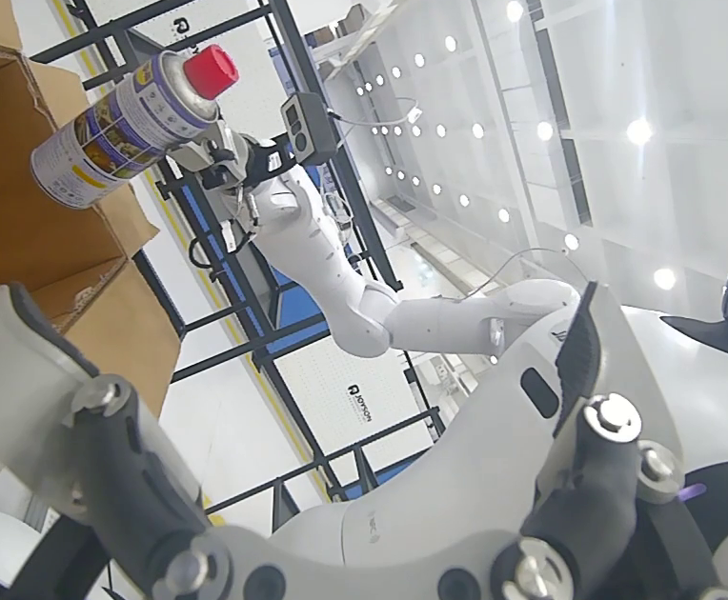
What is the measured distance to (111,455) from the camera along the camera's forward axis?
77 millimetres

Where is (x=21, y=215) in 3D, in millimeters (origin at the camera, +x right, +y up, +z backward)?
(-365, 89, -467)

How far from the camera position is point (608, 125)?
5.247m

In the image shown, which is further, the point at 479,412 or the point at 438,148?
the point at 438,148

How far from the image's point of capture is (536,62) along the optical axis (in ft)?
18.054

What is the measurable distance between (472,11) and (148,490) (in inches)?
277.89

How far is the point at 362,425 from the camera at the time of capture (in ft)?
12.571

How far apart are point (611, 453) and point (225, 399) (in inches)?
112.99

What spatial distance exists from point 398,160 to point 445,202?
3.345ft

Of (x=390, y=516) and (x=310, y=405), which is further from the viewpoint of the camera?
(x=310, y=405)

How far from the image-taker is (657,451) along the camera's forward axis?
83 millimetres

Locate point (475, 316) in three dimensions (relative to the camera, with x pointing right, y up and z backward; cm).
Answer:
(16.4, -2.4, -67.8)

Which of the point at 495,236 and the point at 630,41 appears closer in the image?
the point at 630,41

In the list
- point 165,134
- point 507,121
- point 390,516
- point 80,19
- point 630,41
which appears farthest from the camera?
point 507,121

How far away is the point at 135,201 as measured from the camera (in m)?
0.597

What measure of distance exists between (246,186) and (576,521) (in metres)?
0.491

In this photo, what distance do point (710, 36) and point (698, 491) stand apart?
5.585 meters

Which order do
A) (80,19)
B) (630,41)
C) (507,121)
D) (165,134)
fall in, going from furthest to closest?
(507,121), (630,41), (80,19), (165,134)

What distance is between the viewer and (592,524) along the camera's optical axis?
6.9 cm

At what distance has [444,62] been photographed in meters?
6.498

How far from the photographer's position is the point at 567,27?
5.087m

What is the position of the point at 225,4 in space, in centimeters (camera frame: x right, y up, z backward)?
(-86.8, 184.5, -267.6)

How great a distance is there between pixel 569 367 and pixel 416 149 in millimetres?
7512
